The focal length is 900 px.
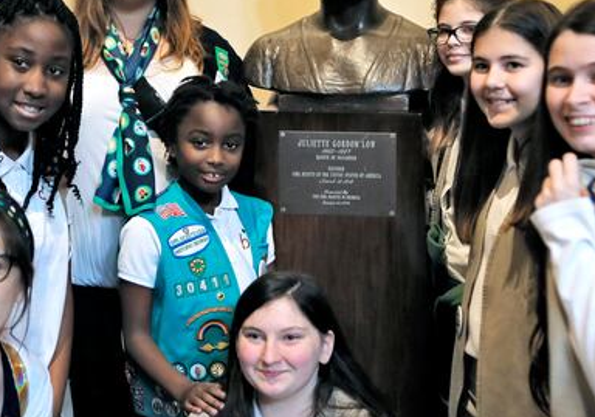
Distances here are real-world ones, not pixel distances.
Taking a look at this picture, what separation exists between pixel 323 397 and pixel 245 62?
1457 mm

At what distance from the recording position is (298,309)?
2.14 m

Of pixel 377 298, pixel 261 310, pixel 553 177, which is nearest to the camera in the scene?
pixel 553 177

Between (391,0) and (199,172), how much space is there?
6.15 feet

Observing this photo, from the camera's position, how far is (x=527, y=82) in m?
2.12

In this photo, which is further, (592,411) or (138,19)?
(138,19)

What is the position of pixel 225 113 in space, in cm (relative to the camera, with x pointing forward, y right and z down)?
(255, -20, -27)

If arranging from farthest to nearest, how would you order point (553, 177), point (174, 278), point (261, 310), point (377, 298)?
1. point (377, 298)
2. point (174, 278)
3. point (261, 310)
4. point (553, 177)

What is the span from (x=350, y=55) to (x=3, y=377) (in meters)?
1.66

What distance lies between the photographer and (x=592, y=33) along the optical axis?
1.67 metres

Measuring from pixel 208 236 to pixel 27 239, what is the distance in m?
0.69

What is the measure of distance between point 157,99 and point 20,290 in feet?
3.31

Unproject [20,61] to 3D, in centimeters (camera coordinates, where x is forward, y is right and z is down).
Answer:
(224, -69, -37)

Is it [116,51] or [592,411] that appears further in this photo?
[116,51]

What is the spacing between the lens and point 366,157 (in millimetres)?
2920

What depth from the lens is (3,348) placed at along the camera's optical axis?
200cm

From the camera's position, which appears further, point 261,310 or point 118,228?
point 118,228

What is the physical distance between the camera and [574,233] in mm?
1589

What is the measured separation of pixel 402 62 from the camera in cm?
307

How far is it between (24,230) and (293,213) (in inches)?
46.3

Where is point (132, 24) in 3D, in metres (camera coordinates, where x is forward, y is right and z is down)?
(2.97, -0.55, -0.61)

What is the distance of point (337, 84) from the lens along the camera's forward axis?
10.1ft

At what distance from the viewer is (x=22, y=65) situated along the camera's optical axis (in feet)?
7.35
